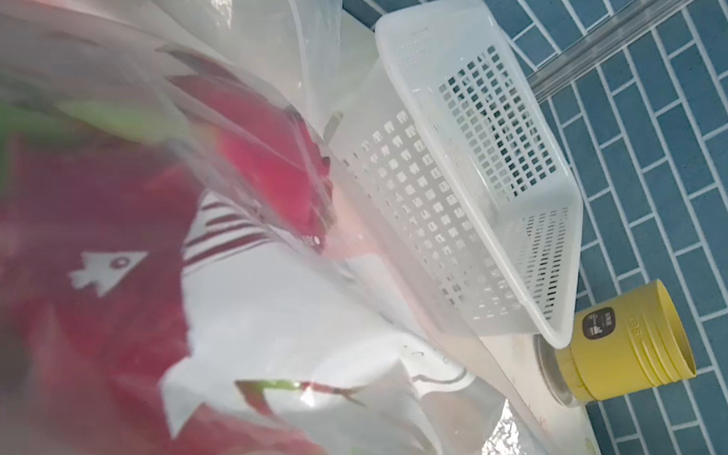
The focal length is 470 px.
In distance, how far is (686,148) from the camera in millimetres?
630

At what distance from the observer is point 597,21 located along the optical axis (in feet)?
2.322

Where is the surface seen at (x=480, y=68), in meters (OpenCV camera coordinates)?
(0.145, -0.176, 0.599)

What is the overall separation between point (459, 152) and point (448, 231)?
0.891 ft

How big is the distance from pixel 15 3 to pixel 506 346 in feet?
1.539

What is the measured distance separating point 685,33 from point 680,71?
0.048 meters

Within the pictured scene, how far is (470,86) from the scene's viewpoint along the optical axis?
609 mm

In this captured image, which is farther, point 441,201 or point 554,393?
point 554,393

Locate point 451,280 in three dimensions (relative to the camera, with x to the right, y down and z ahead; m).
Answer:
(0.074, 0.043, 0.385)

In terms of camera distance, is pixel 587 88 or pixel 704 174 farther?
pixel 587 88

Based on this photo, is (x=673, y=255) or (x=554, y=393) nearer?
(x=554, y=393)

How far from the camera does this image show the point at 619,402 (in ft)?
2.076

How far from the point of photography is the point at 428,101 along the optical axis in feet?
1.947

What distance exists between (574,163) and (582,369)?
1.119ft

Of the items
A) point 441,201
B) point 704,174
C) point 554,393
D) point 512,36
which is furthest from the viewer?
point 512,36

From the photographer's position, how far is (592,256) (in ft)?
2.273

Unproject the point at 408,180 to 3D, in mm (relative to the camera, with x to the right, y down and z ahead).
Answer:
(35, -30, 364)

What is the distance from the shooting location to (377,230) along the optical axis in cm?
40.6

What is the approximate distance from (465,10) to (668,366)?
413 millimetres

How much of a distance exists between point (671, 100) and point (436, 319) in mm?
500

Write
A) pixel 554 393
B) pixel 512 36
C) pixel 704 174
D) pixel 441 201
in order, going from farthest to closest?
pixel 512 36 > pixel 704 174 > pixel 554 393 > pixel 441 201

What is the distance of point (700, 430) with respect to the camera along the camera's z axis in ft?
1.825

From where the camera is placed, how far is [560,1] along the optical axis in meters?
0.660
